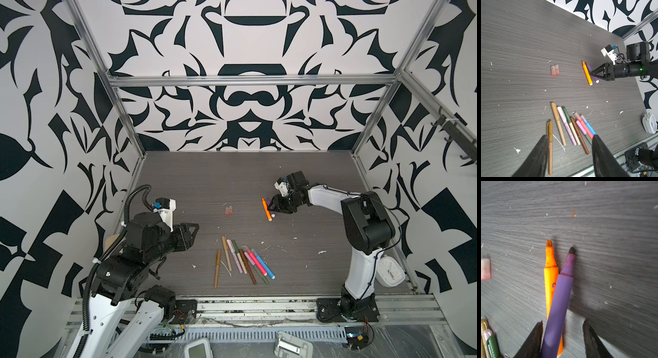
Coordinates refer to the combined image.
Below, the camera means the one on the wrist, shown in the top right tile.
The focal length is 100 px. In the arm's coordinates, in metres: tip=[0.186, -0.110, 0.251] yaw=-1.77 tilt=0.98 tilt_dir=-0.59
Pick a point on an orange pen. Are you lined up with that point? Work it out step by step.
Orange pen: at (587, 73)
Where the gripper would land, going straight down: (527, 134)
Offset right in the image ≈ 0.231 m
Offset up in the image ≈ 0.244 m
Image right, in the arm's axes = (cos(yaw), sin(yaw)) = (cos(-1.77), sin(-1.77)) = (-0.198, -0.980)
Image up, in the arm's axes = (-sin(yaw), cos(yaw)) = (0.980, -0.198)
Move = offset right × image right + offset up × image up = 0.231 × (-0.198, -0.980) + 0.244 × (0.980, -0.198) = (0.193, -0.275) m
New position = tip + move = (0.186, -0.110) + (0.193, -0.275) = (0.379, -0.385) m
Distance to move = √(0.193² + (-0.275)²) = 0.336 m
Lined up (within 0.02 m)? 0.336 ≥ 0.02, so no
